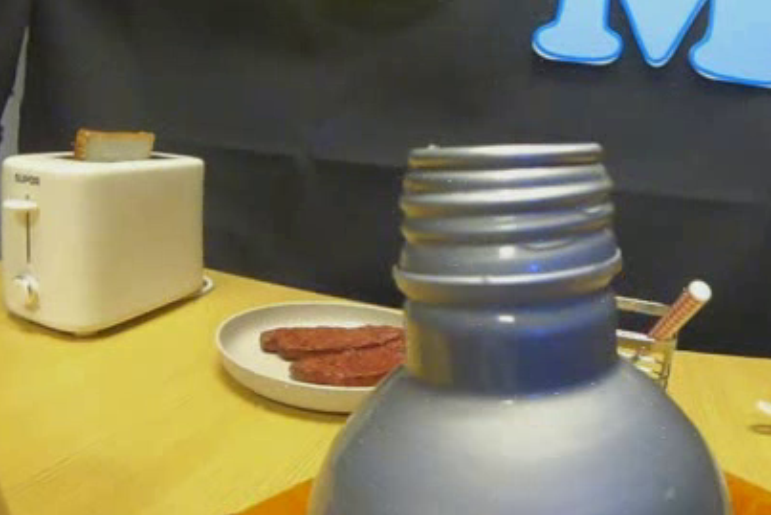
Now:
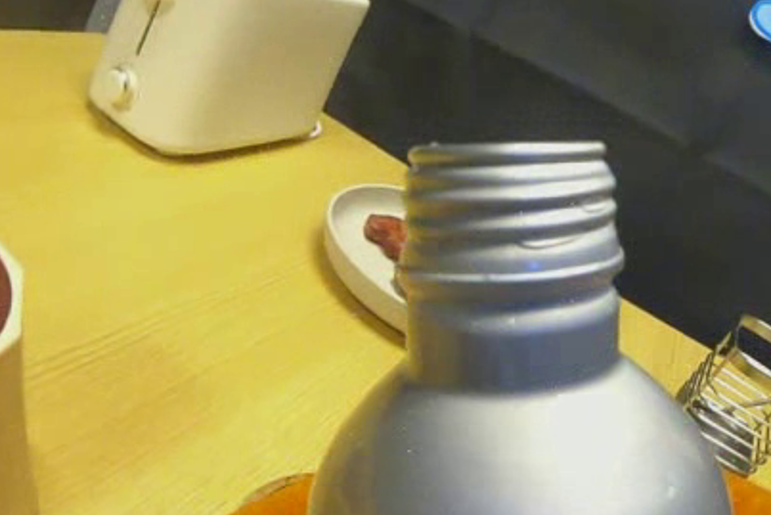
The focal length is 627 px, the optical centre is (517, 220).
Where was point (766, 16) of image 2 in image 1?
[547, 40]
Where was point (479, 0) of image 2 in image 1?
[301, 122]
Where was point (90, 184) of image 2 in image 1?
[32, 364]
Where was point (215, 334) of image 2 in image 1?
[152, 442]
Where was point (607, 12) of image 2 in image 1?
[408, 92]
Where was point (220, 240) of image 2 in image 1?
[145, 378]
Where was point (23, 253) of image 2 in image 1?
out of view
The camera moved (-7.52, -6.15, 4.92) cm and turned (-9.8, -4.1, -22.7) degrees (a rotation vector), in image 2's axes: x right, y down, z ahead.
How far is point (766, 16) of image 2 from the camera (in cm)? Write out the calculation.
Match in image 1: (547, 40)
Lens distortion: too large to triangulate
Depth ≈ 59.2 cm
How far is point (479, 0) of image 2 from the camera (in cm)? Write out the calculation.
Match in image 1: (301, 122)
Lens distortion: too large to triangulate
Depth ≈ 65.6 cm
